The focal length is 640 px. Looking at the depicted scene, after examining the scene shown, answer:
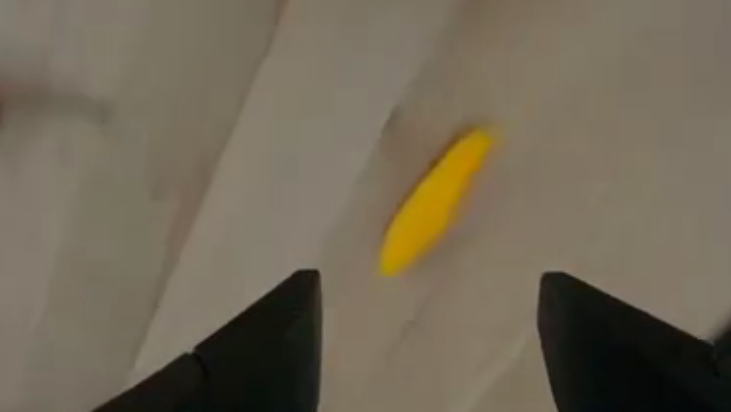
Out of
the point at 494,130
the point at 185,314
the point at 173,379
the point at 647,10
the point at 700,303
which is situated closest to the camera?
the point at 173,379

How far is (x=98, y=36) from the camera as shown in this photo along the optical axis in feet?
0.710

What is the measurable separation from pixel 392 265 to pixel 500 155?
0.060m

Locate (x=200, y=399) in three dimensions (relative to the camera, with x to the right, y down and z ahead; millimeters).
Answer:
(-16, 19, 64)

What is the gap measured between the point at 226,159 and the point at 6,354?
0.156 meters

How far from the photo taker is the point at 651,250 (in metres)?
0.235

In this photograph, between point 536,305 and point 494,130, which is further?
point 536,305

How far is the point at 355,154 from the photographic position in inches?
9.01

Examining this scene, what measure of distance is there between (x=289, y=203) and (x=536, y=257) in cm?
9.7

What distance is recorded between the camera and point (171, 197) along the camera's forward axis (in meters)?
0.245

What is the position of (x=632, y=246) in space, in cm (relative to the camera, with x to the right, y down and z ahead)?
(10.0, 1.5, 23.5)

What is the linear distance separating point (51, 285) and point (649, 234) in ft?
0.800

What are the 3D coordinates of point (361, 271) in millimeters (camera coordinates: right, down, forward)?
(-1, 26, 254)

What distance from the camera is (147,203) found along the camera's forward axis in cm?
24.8

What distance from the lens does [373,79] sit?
0.214 meters

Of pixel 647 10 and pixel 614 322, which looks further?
pixel 647 10

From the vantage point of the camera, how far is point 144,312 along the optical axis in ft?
0.905

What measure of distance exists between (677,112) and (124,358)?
250 millimetres

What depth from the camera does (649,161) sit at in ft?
0.715

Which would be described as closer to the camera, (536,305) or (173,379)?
(173,379)

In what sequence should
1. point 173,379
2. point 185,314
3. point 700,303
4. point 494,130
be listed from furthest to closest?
point 185,314 → point 700,303 → point 494,130 → point 173,379

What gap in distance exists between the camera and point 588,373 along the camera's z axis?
87 mm

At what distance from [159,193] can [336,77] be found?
0.277 feet
